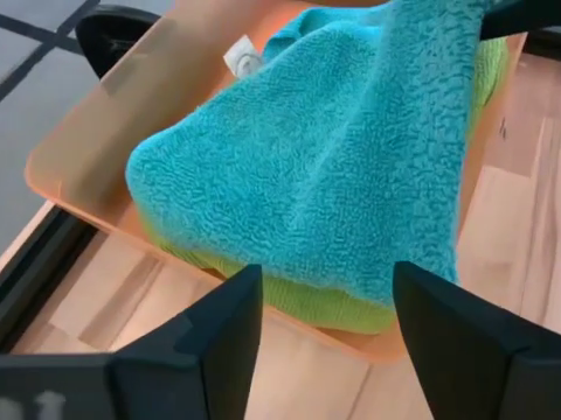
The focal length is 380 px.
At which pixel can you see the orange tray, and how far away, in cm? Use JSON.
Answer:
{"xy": [67, 152], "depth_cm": 18.1}

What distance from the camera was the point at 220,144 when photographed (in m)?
0.17

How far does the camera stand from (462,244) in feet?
0.67

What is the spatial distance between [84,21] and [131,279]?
17.9 cm

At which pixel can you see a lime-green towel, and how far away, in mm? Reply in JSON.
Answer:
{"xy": [321, 306], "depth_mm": 148}

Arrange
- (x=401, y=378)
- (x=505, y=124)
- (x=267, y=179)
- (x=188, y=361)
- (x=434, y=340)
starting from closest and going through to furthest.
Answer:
(x=188, y=361), (x=434, y=340), (x=267, y=179), (x=401, y=378), (x=505, y=124)

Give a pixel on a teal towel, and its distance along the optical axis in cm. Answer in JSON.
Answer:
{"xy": [311, 152], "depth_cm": 15.7}

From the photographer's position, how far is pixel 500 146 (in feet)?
0.76

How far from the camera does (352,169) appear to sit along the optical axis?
0.432ft

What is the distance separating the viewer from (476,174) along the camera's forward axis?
218mm

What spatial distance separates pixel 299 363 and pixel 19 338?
0.487 feet

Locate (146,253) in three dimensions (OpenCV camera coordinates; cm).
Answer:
(-7.6, 2.5, 21.7)

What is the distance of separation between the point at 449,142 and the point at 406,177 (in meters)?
0.02

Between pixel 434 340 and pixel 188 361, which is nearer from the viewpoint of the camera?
pixel 188 361

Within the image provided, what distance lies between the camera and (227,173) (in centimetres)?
15.8

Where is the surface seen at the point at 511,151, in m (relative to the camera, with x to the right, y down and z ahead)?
(0.142, -0.036, 0.228)

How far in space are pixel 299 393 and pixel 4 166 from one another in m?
1.52

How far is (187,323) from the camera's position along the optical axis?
0.07m

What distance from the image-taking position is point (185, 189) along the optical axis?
15.5 cm

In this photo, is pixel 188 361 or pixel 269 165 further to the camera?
pixel 269 165
